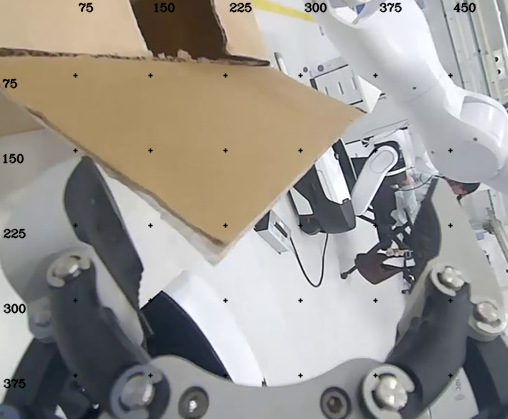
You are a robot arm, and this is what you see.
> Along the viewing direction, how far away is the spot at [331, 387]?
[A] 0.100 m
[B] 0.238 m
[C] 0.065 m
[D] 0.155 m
[C] 0.065 m
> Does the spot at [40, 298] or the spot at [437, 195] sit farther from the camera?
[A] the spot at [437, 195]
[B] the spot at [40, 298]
[A] the spot at [437, 195]
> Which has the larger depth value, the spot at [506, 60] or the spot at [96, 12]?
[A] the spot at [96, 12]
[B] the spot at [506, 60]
[B] the spot at [506, 60]
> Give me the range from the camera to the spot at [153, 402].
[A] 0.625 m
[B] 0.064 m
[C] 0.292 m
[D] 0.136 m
[B] 0.064 m
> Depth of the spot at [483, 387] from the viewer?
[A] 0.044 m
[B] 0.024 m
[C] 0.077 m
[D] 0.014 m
[C] 0.077 m
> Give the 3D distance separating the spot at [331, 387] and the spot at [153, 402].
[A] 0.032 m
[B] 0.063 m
[A] 0.032 m
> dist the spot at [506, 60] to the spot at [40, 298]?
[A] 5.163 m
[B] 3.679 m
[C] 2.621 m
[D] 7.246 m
[D] 7.246 m
